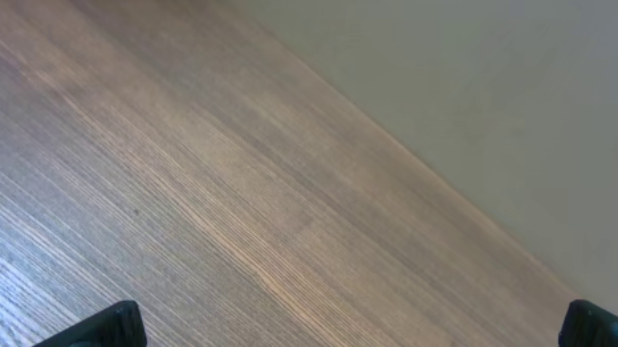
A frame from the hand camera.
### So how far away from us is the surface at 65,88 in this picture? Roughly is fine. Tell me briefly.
Looking through the camera, the surface at 65,88 is about 36 cm away.

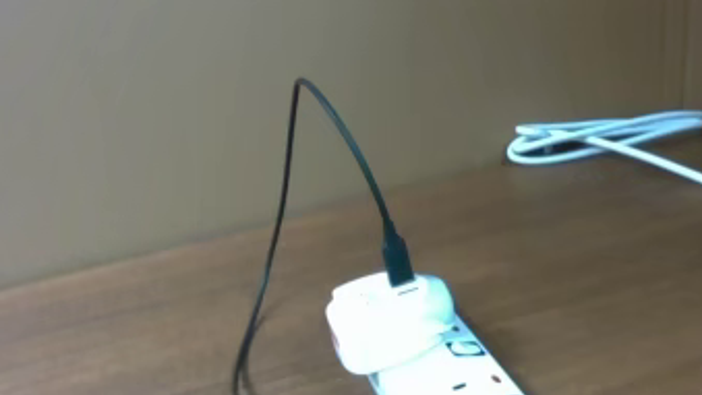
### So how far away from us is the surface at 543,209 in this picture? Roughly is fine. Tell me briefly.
Looking through the camera, the surface at 543,209 is about 56 cm away.

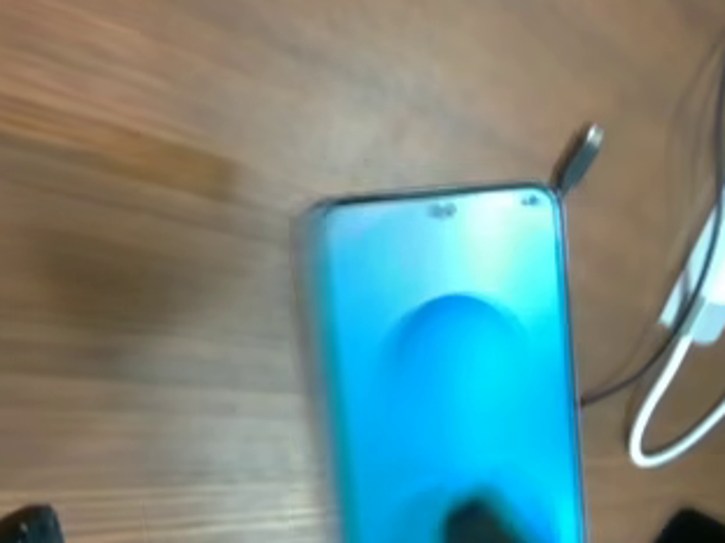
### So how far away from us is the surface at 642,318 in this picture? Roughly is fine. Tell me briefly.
Looking through the camera, the surface at 642,318 is about 47 cm away.

